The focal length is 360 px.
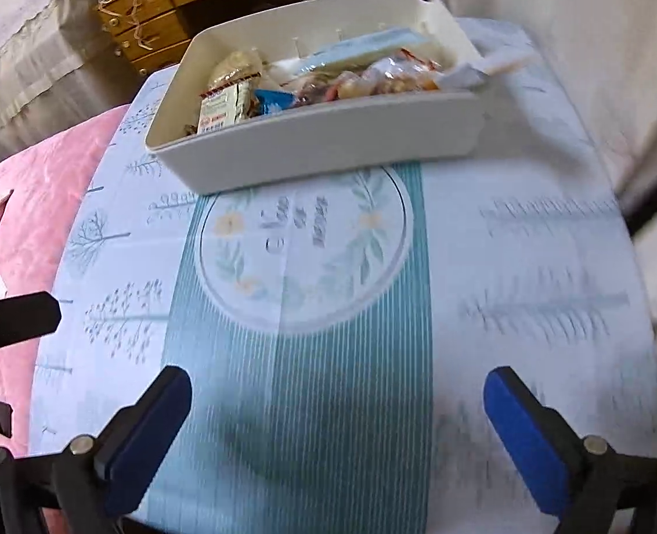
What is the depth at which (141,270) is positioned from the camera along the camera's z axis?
338mm

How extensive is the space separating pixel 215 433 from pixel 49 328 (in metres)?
0.174

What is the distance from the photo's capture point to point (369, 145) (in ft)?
0.970

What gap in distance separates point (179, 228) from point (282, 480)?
262 millimetres

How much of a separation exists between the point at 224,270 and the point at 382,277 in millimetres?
141

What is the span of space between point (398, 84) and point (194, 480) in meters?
0.378

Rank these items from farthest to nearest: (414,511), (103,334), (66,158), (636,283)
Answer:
(66,158)
(103,334)
(636,283)
(414,511)

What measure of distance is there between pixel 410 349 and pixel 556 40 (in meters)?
0.420

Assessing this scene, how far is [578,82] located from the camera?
0.292 metres

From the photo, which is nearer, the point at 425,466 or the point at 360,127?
the point at 425,466

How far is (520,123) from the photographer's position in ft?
1.060

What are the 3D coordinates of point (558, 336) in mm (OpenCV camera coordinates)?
(178, 54, 231)

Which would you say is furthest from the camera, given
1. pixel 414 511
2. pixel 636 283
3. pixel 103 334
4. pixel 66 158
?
pixel 66 158

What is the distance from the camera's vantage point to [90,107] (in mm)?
1259

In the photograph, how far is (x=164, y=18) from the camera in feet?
3.345

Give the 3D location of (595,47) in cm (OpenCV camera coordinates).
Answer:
(26.6, -22.2, 22.9)

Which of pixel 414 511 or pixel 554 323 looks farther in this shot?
pixel 554 323

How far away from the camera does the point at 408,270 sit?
0.920 ft

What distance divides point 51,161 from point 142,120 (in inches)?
22.01

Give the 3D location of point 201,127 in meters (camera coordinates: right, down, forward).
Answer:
(-0.123, -0.134, 0.309)

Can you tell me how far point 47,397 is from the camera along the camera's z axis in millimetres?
298

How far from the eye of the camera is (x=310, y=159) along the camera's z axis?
0.311 m

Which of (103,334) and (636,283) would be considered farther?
(103,334)
